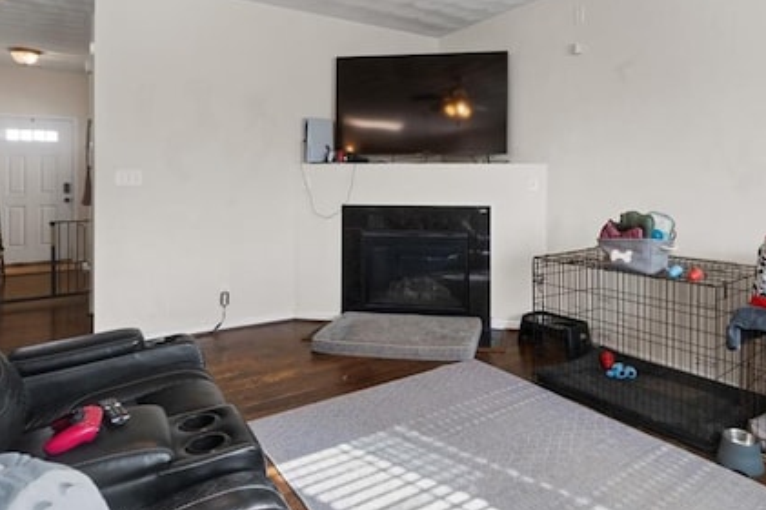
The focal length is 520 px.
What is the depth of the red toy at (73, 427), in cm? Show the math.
Edges: (47, 455), (103, 409)
Actual span ≈ 19.3 cm
Span in pixels = √((103 − 47)² + (455 − 409)²) = 72 px
Distance from the camera = focal length × actual span ÷ span in pixels = 520 × 19.3 ÷ 72 = 139.4 cm
